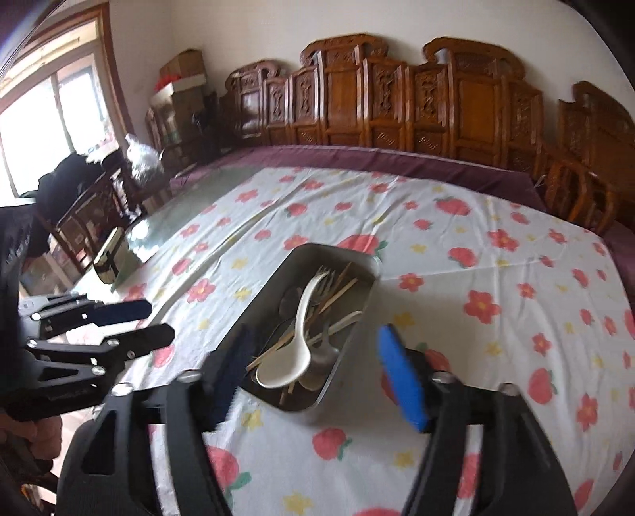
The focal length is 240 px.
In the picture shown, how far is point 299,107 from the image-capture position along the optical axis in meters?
1.233

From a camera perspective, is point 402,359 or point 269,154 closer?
point 402,359

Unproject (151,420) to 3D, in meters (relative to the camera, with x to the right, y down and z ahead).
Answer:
(-0.063, 0.058, 0.063)

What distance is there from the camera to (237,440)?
0.201 m

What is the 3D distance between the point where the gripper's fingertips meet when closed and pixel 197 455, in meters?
0.091

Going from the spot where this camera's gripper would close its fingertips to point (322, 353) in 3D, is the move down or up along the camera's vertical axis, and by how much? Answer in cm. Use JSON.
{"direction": "down", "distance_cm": 5.7}

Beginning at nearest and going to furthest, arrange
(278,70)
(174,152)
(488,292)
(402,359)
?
(402,359) → (488,292) → (278,70) → (174,152)

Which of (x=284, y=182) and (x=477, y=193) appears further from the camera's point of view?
(x=284, y=182)

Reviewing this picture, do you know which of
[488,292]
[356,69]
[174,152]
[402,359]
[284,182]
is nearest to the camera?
[402,359]

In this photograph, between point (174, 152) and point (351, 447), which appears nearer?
point (351, 447)

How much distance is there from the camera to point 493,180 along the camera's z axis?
74.5cm

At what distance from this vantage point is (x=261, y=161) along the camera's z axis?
1208mm

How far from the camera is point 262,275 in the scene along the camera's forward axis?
0.381 meters

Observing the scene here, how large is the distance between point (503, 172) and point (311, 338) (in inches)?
43.66

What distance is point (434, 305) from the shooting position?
29.0cm

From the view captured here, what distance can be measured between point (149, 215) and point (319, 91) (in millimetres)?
1095

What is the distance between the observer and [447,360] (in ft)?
0.764

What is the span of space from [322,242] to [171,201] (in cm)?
65.4

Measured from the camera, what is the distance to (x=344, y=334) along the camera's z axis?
0.281 m

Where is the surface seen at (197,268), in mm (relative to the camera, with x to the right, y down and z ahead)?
(-223, 0, 420)

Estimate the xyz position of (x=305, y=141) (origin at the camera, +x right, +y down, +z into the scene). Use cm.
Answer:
(-6.3, -76.2, 133.1)

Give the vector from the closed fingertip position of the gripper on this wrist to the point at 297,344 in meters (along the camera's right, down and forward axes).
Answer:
(-0.020, 0.042, 0.115)

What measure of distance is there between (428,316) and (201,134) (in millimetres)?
1803

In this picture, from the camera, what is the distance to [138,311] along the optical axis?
163 mm

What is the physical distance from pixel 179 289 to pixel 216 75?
194.0 cm

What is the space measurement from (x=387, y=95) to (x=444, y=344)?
3.949 feet

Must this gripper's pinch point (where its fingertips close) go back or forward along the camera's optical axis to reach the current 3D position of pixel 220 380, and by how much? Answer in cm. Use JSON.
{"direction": "back", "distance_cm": 4.9}
